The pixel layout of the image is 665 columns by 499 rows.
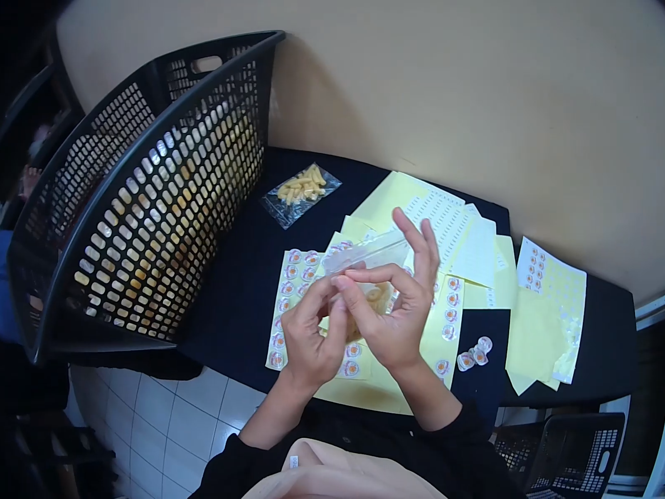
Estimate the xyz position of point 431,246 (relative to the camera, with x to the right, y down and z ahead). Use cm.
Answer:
(9.4, -0.4, 23.0)

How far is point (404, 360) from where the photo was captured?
0.203 metres

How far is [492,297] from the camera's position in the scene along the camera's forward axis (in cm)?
40.8

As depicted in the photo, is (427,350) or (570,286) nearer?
(427,350)

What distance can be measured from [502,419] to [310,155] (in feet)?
5.302

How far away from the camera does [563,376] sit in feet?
1.176

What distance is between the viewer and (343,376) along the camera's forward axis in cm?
35.3

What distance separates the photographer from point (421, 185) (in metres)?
0.534

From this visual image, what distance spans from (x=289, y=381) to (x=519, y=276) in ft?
1.883

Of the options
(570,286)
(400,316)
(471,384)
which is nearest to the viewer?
(400,316)

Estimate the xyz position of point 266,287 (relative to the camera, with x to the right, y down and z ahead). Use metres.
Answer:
(-0.117, 0.064, 0.434)

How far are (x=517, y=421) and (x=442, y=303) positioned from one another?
4.388 ft

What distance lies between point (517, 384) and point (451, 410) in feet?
0.975

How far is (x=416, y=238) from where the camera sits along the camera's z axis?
21.5 centimetres

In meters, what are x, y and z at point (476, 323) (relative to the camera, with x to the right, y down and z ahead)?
(0.254, 0.132, 0.389)

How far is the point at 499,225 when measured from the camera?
484 mm

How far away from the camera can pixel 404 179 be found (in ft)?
1.781

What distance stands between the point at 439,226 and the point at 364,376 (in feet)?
1.045

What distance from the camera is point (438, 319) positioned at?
0.390 meters

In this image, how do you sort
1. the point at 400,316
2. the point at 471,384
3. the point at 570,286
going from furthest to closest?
the point at 570,286, the point at 471,384, the point at 400,316

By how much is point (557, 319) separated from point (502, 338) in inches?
10.11

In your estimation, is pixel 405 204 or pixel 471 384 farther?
pixel 405 204
